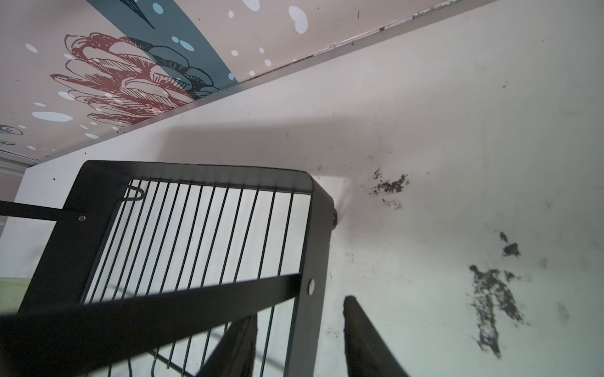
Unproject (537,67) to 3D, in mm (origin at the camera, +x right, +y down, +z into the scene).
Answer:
(173, -81, 154)

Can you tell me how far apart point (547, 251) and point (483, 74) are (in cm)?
12.6

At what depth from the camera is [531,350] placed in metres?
0.120

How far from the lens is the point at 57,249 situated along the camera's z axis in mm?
227

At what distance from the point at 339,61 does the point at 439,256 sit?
0.644ft

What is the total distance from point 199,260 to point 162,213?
0.283 ft

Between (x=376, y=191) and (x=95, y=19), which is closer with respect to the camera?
(x=376, y=191)

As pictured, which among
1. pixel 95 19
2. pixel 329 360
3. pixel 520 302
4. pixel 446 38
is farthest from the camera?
pixel 95 19

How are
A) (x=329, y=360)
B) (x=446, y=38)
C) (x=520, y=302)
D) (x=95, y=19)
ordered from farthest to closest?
(x=95, y=19) → (x=446, y=38) → (x=329, y=360) → (x=520, y=302)

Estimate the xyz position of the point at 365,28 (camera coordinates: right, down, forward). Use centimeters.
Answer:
(7.0, -16.1, 23.2)

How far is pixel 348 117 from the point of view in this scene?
0.669ft

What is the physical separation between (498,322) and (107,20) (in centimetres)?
43.9

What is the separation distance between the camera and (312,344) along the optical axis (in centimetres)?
14.4

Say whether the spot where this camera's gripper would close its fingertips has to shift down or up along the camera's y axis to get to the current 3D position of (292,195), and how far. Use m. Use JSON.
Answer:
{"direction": "up", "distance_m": 0.042}

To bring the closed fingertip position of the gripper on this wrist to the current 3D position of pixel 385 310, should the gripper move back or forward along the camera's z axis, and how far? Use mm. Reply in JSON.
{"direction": "forward", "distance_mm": 58}

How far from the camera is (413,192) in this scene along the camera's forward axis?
0.165m

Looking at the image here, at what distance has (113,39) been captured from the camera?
0.849 feet

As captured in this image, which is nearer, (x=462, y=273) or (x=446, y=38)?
(x=462, y=273)

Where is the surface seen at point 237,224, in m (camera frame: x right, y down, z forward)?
(-0.065, 0.037, 0.216)

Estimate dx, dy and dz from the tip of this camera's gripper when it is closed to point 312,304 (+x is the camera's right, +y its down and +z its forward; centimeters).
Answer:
(0.9, 2.2, 4.4)

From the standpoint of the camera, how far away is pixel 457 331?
5.29 inches

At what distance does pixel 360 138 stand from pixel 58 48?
0.392 m

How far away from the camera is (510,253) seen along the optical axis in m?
0.134

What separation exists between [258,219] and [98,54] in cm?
30.2

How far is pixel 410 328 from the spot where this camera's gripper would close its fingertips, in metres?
0.099

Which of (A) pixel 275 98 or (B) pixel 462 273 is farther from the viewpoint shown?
(A) pixel 275 98

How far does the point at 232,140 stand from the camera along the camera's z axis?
257 millimetres
